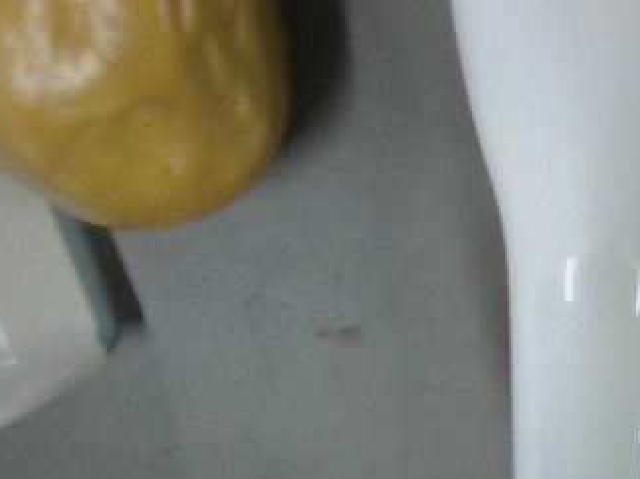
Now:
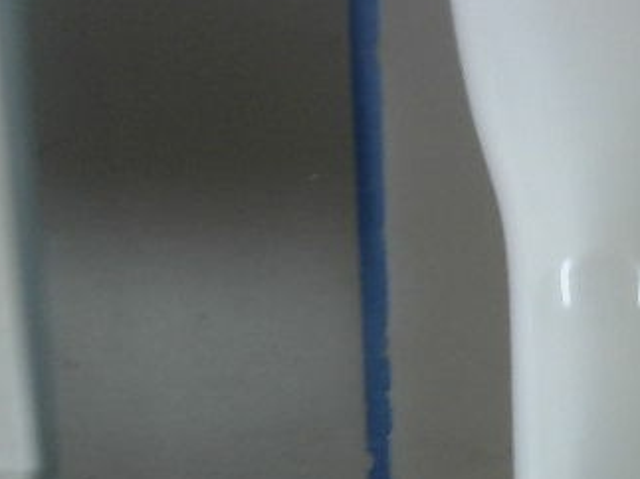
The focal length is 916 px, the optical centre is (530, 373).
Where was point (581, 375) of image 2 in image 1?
moved
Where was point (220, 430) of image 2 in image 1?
hidden
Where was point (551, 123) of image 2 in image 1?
moved
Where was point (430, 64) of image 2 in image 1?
out of view
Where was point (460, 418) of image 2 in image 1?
out of view
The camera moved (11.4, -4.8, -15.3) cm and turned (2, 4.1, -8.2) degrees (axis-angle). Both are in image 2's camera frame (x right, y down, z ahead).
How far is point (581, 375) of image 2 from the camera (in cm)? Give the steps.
In image 1: it moved, so can't triangulate
Depth: about 13.0 cm
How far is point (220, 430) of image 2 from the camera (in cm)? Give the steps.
In image 1: hidden, so can't triangulate
Depth: about 33.9 cm
